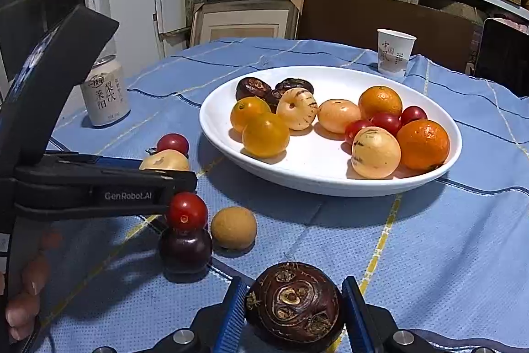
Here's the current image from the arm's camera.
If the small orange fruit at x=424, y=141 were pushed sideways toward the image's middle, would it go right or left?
left
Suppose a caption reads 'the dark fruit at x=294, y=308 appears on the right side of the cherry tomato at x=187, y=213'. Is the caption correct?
yes
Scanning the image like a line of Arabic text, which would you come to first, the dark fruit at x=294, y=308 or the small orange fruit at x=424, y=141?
the small orange fruit
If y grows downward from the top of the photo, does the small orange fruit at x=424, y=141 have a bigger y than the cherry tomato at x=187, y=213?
no
